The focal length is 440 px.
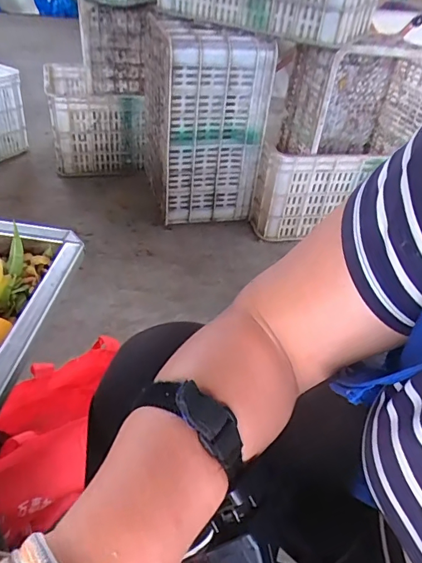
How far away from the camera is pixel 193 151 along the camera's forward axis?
1.215 m

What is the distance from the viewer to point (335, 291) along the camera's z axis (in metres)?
0.271

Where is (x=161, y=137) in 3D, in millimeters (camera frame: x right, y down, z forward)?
(-137, -400, 1237)

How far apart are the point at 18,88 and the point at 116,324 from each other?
859 millimetres

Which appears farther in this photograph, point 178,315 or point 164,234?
point 164,234

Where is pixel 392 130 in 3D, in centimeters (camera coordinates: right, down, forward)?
(59.3, -49.3, 145.1)

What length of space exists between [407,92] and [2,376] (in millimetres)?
1439

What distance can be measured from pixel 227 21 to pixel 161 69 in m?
0.203

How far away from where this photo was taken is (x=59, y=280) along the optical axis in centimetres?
44.2

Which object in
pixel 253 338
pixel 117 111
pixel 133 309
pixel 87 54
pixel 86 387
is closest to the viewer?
pixel 253 338

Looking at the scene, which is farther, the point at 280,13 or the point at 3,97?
the point at 3,97

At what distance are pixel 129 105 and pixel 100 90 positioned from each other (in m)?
0.106

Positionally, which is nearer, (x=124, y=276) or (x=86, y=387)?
(x=86, y=387)

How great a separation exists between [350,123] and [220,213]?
0.562m

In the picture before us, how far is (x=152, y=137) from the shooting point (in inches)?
52.07

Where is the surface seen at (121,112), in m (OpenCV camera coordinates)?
(-0.288, -0.539, 1.424)

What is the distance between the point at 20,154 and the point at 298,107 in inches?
37.55

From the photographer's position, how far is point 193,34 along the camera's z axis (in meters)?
1.074

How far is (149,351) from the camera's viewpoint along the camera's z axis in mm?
414

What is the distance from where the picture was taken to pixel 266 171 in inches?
49.62

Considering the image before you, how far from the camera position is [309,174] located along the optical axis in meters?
1.250

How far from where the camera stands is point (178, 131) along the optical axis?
1.167m

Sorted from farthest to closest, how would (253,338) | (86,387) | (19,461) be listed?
(86,387) > (19,461) > (253,338)
